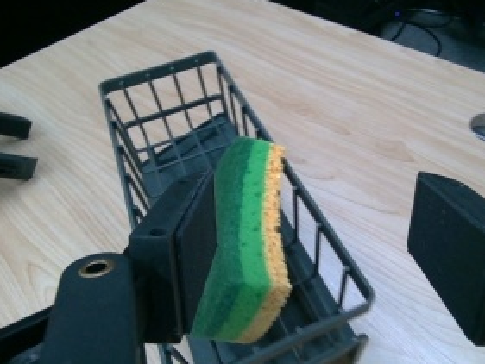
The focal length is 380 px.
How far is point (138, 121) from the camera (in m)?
0.310
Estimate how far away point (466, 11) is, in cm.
158.1
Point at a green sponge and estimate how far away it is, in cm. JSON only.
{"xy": [245, 294], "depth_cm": 15.1}
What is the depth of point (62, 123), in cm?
41.5
